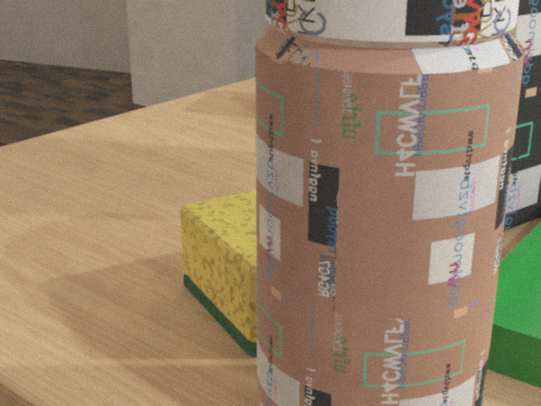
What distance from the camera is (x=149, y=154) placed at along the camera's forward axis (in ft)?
1.772

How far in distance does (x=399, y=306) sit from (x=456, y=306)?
18mm

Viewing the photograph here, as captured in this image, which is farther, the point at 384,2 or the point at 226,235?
the point at 226,235

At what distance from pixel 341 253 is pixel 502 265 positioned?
15.3 centimetres

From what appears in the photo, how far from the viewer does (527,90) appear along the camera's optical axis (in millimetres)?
401

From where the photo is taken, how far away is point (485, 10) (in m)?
0.199

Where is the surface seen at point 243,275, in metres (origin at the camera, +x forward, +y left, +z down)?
(0.307, 0.010, 0.027)

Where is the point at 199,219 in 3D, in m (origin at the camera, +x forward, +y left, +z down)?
(0.342, 0.029, 0.007)

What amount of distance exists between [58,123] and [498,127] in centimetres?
321.6

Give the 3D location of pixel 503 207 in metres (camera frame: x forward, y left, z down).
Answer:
(0.230, -0.065, 0.001)

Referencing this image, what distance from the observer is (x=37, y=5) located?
13.653ft

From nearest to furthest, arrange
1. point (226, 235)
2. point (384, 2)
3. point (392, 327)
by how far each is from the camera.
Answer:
point (384, 2)
point (392, 327)
point (226, 235)

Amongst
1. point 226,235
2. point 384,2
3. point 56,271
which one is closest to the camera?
point 384,2

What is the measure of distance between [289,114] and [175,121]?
406mm

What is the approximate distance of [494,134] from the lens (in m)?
0.212

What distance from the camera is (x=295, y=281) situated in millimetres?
228

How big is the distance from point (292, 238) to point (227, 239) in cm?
10.1

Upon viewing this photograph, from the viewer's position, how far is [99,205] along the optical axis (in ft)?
1.503

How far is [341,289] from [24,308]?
0.182m

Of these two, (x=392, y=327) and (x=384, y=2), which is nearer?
(x=384, y=2)

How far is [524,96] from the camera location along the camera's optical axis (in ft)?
1.315

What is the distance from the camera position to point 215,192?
477 millimetres
